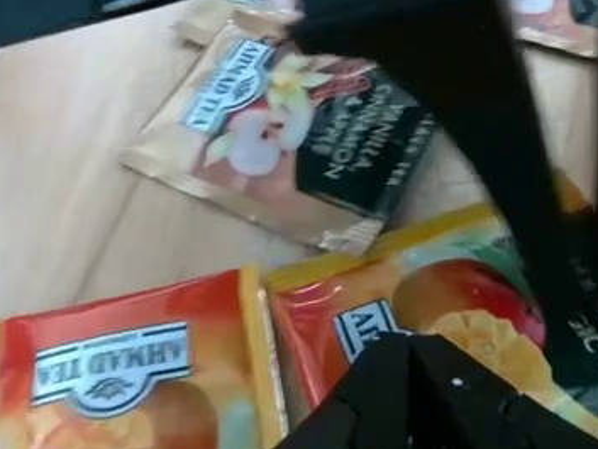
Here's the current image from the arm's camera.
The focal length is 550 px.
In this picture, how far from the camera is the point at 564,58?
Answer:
5.4 inches
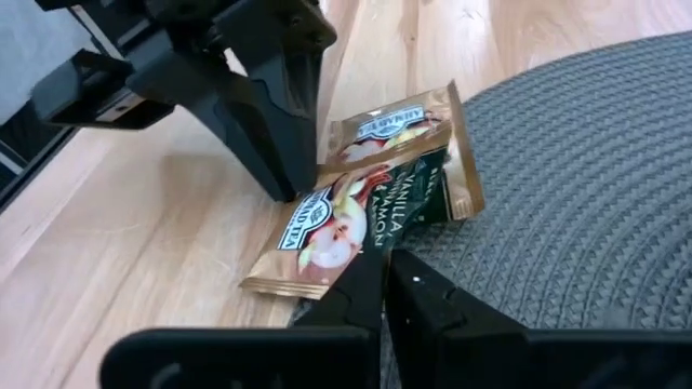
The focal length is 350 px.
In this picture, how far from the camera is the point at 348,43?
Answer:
9.0 inches
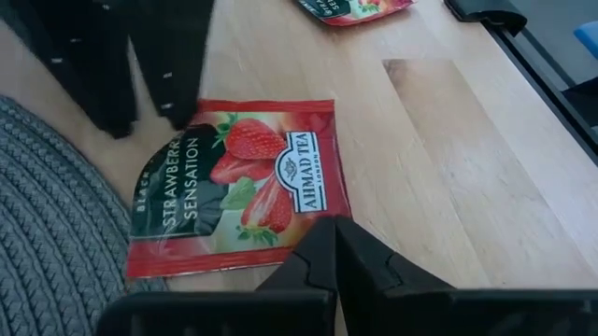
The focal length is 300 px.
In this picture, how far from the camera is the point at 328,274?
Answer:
2.5 inches
